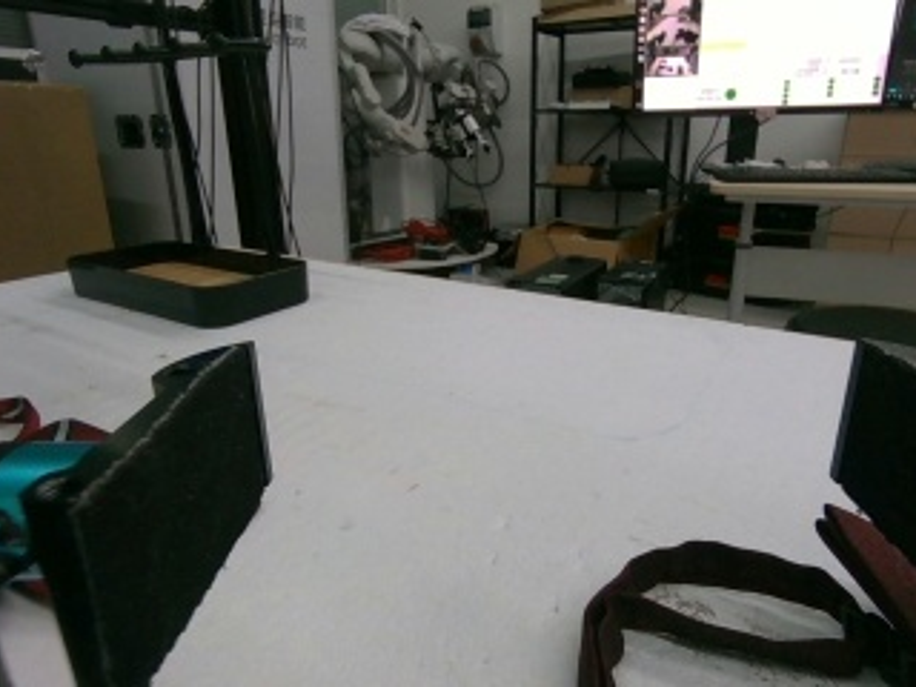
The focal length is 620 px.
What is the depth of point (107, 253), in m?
0.548
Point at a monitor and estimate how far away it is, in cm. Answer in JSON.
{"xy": [734, 55], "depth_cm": 155.9}
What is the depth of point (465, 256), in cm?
307.5
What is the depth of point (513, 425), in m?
0.291
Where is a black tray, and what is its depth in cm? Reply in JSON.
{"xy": [207, 287], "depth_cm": 41.9}
